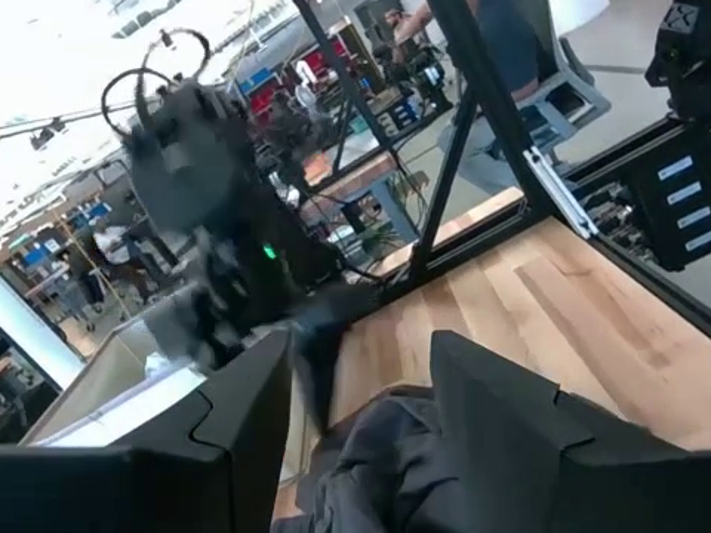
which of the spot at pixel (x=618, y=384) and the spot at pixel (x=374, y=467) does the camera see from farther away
spot at pixel (x=618, y=384)
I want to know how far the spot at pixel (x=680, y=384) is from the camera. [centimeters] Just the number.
41
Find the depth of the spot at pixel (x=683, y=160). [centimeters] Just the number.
72
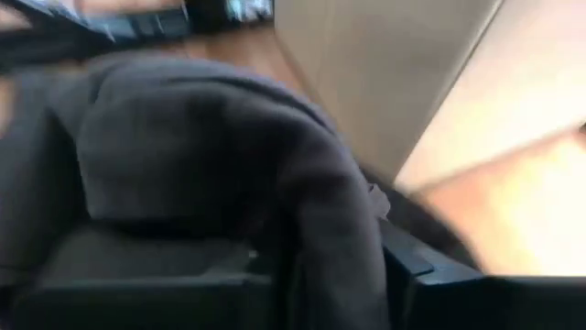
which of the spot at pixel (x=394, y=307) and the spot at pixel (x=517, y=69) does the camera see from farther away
spot at pixel (x=517, y=69)
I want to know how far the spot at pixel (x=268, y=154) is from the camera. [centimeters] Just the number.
10
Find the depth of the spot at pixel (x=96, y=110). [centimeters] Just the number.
11
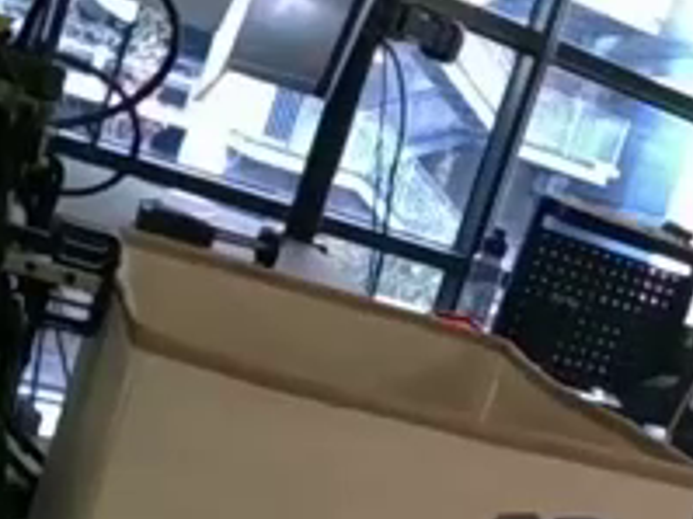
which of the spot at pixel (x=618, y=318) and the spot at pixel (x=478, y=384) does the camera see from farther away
spot at pixel (x=618, y=318)
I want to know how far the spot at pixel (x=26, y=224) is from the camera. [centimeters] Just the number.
62
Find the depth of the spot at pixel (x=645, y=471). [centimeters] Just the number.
53
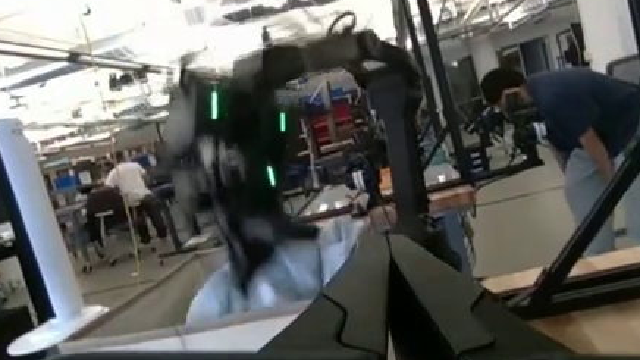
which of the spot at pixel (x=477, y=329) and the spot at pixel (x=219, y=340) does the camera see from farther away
spot at pixel (x=219, y=340)
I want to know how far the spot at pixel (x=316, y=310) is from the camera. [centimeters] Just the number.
7
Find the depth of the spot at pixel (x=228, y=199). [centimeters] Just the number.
47
